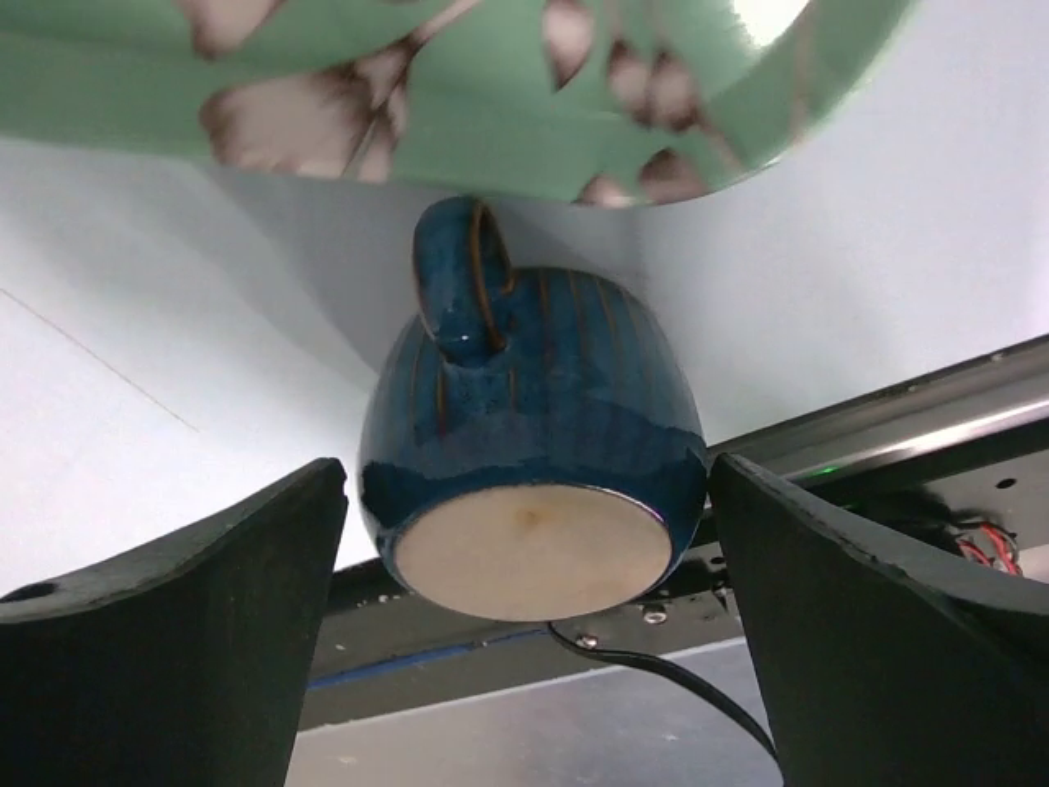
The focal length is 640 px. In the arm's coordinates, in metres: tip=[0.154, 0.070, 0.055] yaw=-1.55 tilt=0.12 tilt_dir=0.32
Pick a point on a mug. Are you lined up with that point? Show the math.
Mug: at (533, 487)
Going straight down, the gripper lands at: (526, 469)
Error right in the image ≈ 0.002 m
Error up in the image ≈ 0.021 m (as if seen from straight overhead; perspective puts the point's pixel below the landing spot)
Image right, in the arm's axes = (cos(yaw), sin(yaw)) = (cos(-1.55), sin(-1.55)) = (0.021, -1.000)
Image up, in the arm's axes = (-sin(yaw), cos(yaw)) = (1.000, 0.021)
Move = error right × image right + error up × image up = 0.002 × (0.021, -1.000) + 0.021 × (1.000, 0.021) = (0.021, -0.002) m
New position = tip + move = (0.154, 0.070) + (0.021, -0.002) = (0.175, 0.068) m
Length of the move = √(0.021² + (-0.002)²) = 0.021 m
Lined up (within 0.02 m)? 0.021 ≥ 0.02, so no
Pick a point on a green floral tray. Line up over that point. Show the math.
Green floral tray: at (599, 102)
Going straight down, the gripper lands at: (526, 469)
Error right in the image ≈ 0.014 m
Error up in the image ≈ 0.069 m
Image right, in the arm's axes = (cos(yaw), sin(yaw)) = (cos(-1.55), sin(-1.55)) = (0.021, -1.000)
Image up, in the arm's axes = (-sin(yaw), cos(yaw)) = (1.000, 0.021)
Move = error right × image right + error up × image up = 0.014 × (0.021, -1.000) + 0.069 × (1.000, 0.021) = (0.069, -0.013) m
New position = tip + move = (0.154, 0.070) + (0.069, -0.013) = (0.223, 0.057) m
Length of the move = √(0.069² + (-0.013)²) = 0.070 m
Lined up before the move (within 0.02 m)? 0.070 ≥ 0.02, so no
